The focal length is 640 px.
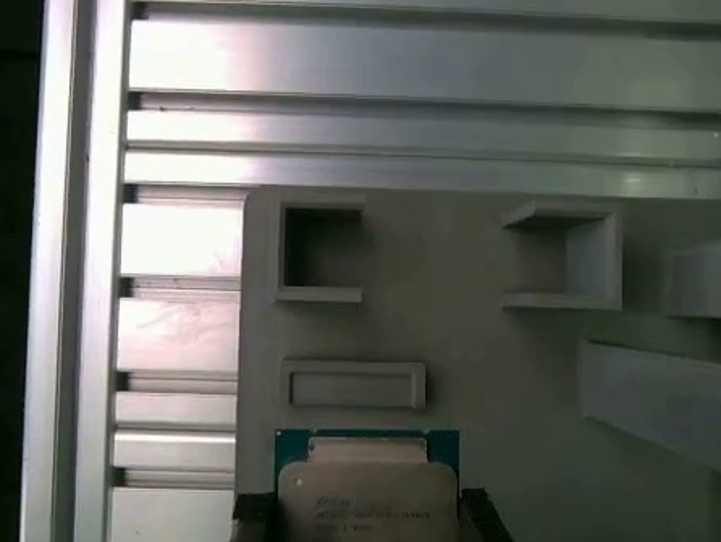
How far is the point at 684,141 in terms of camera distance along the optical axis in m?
0.29

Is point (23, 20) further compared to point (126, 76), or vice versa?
point (23, 20)

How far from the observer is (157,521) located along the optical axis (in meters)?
0.27

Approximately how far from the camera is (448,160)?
27.9cm

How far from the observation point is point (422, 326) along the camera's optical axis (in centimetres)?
26.8

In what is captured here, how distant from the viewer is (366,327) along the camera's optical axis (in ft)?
0.88

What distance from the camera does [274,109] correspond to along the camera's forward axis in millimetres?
276

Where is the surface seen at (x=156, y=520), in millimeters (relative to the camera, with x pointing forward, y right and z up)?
(265, -86, -105)

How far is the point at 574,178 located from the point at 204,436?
0.19 metres

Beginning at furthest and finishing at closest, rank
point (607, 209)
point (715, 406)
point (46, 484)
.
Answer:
point (46, 484) → point (607, 209) → point (715, 406)

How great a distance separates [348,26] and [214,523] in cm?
22.0

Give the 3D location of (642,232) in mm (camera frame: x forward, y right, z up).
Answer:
(277, 119, 16)

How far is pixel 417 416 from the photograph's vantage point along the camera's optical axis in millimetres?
266

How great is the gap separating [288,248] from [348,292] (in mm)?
39

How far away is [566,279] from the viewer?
27.3 cm

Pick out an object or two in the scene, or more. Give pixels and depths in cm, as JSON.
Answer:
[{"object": "cpu", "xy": [366, 541], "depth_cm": 15.0}, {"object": "grey plastic fixture plate", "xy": [524, 389], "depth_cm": 27.1}]

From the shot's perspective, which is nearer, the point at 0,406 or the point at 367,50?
the point at 367,50

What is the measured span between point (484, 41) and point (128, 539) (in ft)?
0.86
